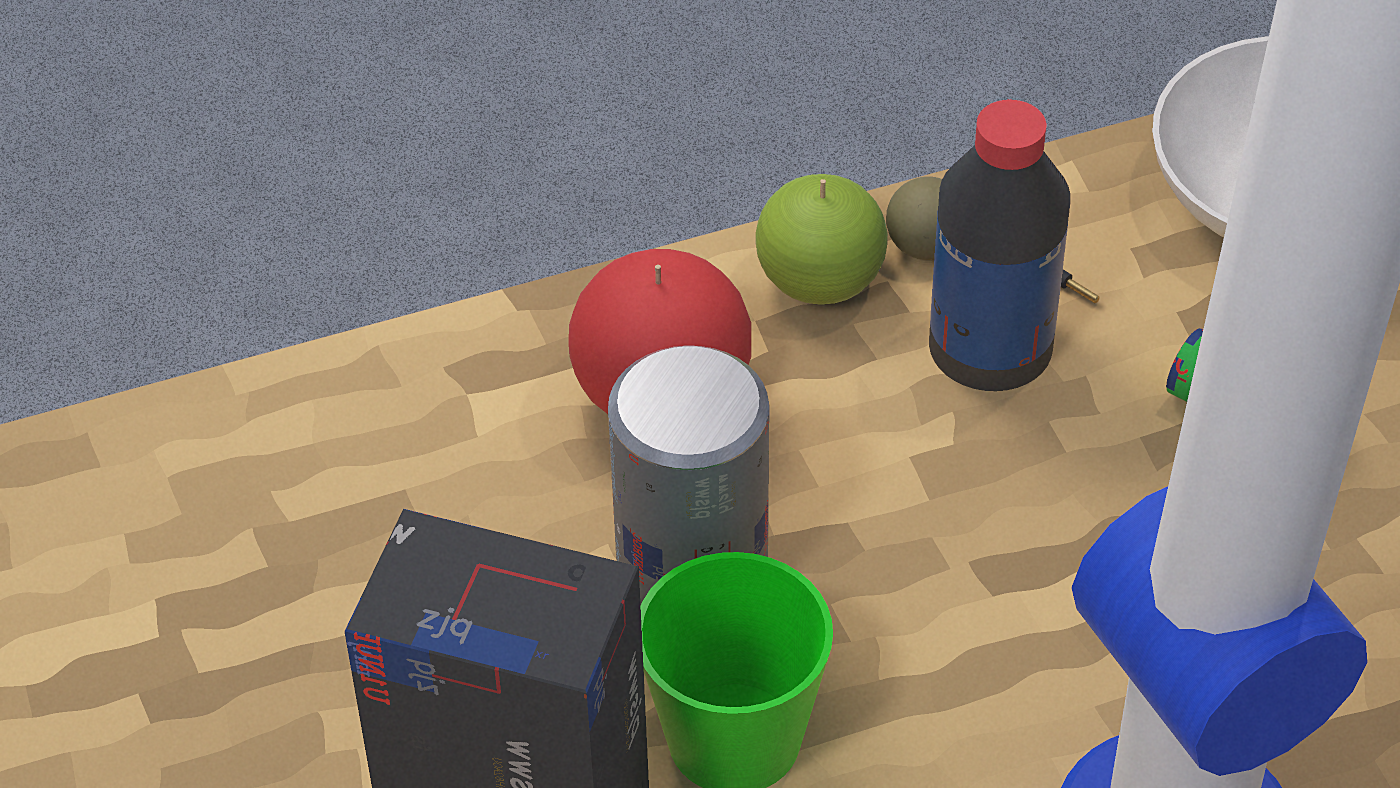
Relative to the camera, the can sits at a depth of 1.19 m.
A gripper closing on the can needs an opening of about 0.06 m.
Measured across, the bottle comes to 0.06 m.
